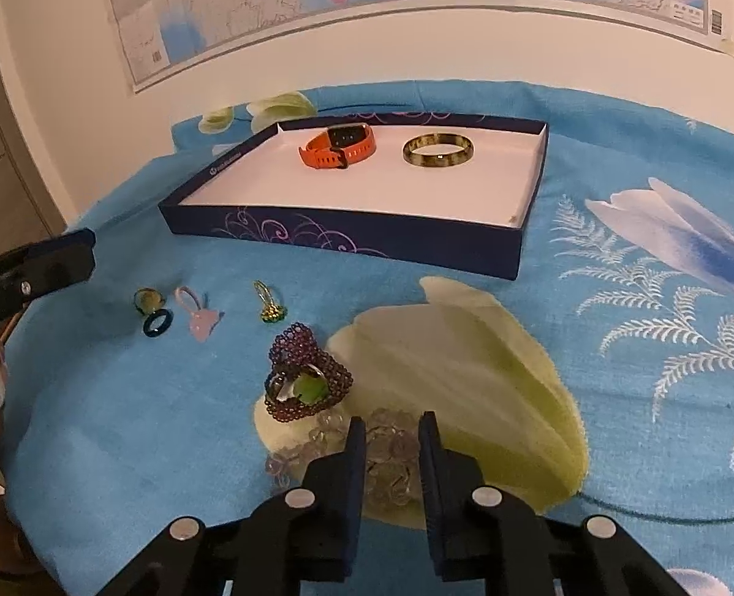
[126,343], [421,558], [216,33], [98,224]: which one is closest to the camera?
[421,558]

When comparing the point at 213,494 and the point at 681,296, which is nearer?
the point at 213,494

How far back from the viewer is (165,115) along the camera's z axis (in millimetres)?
597

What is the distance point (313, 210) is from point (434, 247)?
74 mm

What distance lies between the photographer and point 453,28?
1.098 ft

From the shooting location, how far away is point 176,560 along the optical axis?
0.052 metres

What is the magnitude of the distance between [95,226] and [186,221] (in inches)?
9.06

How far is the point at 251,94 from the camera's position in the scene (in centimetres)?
50.0

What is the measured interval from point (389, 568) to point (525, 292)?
5.56 inches

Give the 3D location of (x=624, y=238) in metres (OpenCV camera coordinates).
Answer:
(0.160, -0.042, 0.195)

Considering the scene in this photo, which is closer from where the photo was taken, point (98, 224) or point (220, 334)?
point (220, 334)

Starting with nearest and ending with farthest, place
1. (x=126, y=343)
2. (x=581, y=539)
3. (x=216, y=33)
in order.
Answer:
(x=581, y=539)
(x=126, y=343)
(x=216, y=33)

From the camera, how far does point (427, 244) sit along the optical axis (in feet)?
0.644

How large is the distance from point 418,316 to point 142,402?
0.511ft

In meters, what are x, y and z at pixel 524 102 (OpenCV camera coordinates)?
(0.164, -0.216, 0.341)

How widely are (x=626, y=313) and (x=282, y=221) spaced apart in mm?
207

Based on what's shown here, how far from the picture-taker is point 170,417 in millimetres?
164

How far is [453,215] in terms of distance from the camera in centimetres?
23.8

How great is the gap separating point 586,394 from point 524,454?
3.8cm

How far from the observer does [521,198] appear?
9.51 inches

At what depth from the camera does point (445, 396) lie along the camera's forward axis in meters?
0.145

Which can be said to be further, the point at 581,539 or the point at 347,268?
the point at 347,268

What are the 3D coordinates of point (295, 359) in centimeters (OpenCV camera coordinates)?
(-3.1, 2.6, 15.9)
